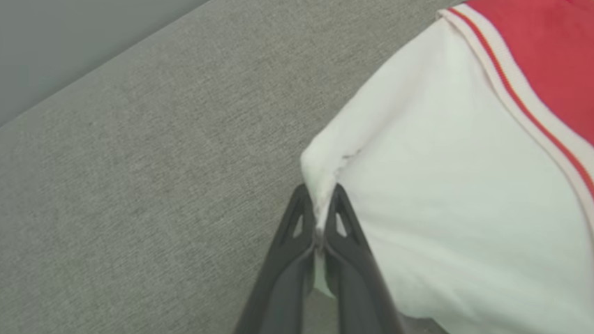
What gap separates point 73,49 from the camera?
0.431 m

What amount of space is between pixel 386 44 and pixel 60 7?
0.383 metres

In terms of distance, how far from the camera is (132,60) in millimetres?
228

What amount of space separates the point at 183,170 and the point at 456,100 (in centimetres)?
14.3

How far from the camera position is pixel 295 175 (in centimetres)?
17.2

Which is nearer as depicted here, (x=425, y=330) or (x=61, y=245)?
(x=425, y=330)

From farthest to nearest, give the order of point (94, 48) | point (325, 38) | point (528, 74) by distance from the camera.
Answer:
point (94, 48) > point (325, 38) > point (528, 74)

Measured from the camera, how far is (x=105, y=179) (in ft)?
0.626

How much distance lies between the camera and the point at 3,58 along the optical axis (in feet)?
1.308

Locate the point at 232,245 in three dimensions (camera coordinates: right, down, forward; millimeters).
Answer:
(-31, 39, 167)

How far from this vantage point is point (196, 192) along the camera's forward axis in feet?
0.585

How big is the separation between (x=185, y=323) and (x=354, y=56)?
0.162 metres

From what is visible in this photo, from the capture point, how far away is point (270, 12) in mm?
214

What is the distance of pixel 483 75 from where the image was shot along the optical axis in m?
0.167

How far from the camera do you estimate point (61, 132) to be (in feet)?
0.699

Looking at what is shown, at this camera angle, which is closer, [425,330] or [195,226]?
[425,330]

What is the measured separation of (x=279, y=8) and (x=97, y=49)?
0.344 metres

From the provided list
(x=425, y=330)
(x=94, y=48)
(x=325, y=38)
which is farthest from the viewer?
(x=94, y=48)

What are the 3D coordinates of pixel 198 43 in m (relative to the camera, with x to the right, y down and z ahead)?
(-0.062, -0.078, 0.217)

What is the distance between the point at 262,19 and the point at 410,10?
8.8cm

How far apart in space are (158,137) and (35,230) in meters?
0.085

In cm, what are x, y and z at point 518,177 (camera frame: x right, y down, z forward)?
(9.7, 0.5, 14.6)

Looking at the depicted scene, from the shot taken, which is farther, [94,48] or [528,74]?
[94,48]
